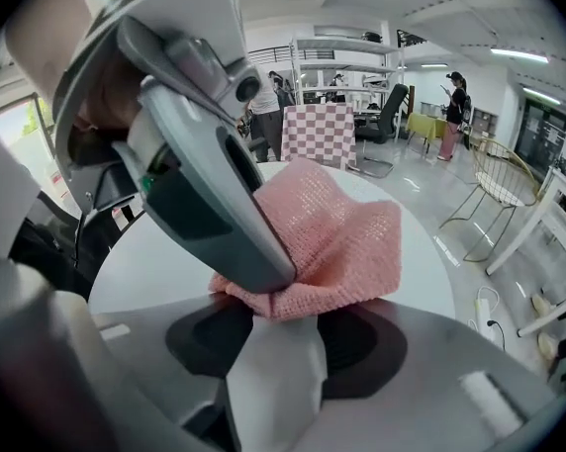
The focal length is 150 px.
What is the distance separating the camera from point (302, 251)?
88mm

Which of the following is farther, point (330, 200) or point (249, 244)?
point (330, 200)

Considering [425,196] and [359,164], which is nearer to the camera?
[425,196]

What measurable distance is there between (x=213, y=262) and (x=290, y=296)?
0.045 m

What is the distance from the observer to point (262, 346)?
10.0 centimetres

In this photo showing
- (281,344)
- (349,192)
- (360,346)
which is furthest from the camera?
(349,192)

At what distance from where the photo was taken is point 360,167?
159.5 centimetres

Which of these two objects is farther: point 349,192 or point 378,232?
point 349,192

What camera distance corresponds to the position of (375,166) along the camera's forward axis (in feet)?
5.178

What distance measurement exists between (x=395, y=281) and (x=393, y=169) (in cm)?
209.0

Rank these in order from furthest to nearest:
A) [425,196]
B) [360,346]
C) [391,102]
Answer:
[425,196] > [391,102] > [360,346]

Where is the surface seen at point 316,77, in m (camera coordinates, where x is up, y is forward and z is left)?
(3.111, 2.246, -0.682)

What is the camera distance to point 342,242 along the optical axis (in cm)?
8.2

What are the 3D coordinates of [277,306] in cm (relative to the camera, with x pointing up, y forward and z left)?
(-5.0, 8.8, 0.4)

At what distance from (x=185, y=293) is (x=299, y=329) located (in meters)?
0.121

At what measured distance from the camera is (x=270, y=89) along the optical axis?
117.4cm

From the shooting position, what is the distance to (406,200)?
1115 millimetres

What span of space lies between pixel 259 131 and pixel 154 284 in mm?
1792

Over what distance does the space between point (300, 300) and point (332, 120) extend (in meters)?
1.442

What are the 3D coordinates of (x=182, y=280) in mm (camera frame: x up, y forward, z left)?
(-64, 150, 115)

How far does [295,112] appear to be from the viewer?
110.9 centimetres

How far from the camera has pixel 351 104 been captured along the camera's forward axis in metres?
0.935

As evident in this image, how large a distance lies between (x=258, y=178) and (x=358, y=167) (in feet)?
6.191
